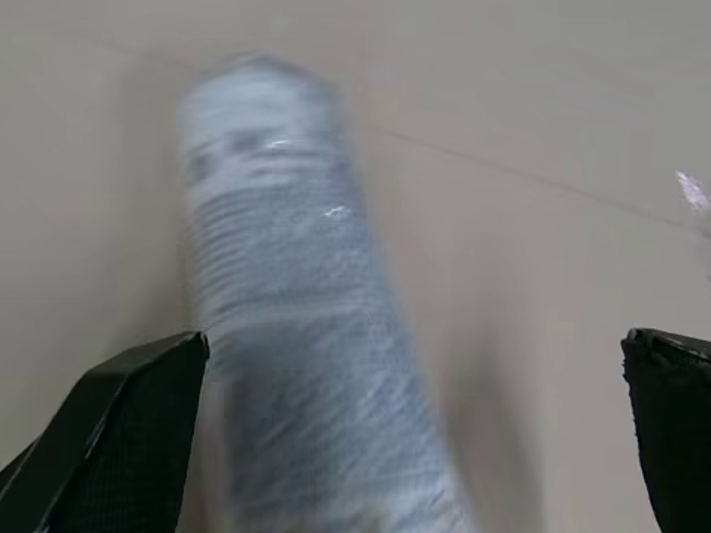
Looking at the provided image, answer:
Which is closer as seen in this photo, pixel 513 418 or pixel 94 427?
pixel 94 427

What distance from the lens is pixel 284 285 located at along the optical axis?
0.411ft

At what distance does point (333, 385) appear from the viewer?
0.115 m

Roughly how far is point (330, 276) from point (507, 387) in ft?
0.183

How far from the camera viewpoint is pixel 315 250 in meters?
0.133

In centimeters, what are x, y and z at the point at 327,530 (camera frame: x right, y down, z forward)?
(-0.5, 4.5, 9.8)

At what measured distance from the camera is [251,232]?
13.3cm

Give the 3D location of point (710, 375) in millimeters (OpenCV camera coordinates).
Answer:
(45, 14, 73)

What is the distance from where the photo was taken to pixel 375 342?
0.409ft

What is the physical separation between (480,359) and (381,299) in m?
0.037

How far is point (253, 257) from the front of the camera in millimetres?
129

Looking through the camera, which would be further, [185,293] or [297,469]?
[185,293]

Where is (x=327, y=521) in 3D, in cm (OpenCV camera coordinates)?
(-0.5, 4.4, 9.9)

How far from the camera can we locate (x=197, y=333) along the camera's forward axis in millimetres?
98

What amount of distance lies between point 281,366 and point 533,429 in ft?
0.221

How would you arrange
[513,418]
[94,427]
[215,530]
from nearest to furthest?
[94,427], [215,530], [513,418]

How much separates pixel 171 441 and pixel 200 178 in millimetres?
79

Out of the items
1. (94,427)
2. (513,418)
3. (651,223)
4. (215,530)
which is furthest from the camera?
(651,223)

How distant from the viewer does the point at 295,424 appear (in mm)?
108

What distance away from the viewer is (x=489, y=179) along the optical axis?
0.208 meters

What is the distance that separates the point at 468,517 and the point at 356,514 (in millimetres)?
36

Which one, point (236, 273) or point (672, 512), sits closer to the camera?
point (672, 512)

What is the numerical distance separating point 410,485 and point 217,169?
8.6cm
